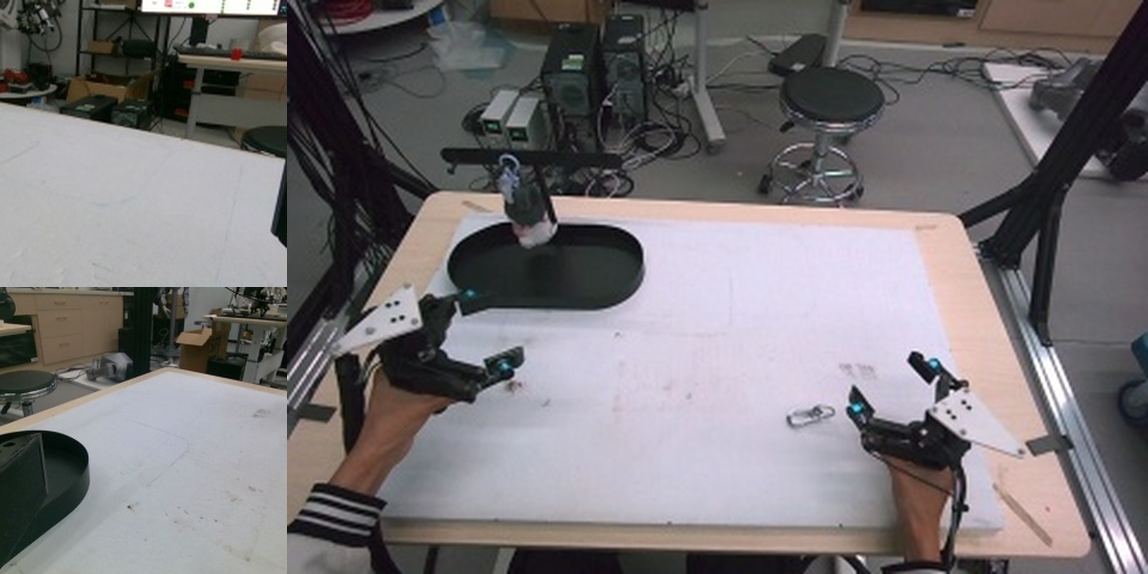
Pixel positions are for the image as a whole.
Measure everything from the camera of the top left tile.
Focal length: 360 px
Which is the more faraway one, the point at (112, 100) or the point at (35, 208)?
The point at (112, 100)
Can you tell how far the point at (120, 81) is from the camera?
9.4 feet
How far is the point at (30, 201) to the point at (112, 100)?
5.5 feet
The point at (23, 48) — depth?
11.0 feet
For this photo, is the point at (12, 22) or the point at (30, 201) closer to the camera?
The point at (30, 201)
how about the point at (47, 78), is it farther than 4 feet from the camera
Yes
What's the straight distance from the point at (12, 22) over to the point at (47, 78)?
2.0 feet
